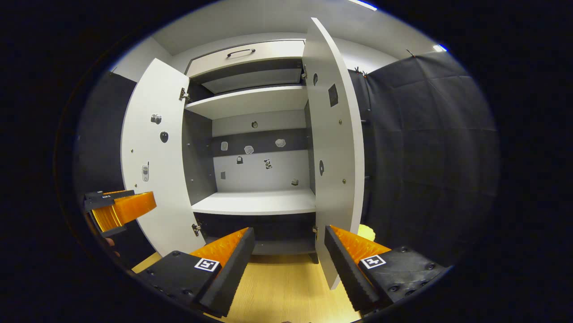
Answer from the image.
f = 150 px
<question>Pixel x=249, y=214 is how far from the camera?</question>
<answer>455 mm.</answer>
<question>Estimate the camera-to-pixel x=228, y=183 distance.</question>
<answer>727 mm.</answer>
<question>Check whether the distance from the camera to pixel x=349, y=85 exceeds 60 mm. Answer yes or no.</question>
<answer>Yes.</answer>
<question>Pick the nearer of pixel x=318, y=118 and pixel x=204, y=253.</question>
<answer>Pixel x=204, y=253.</answer>
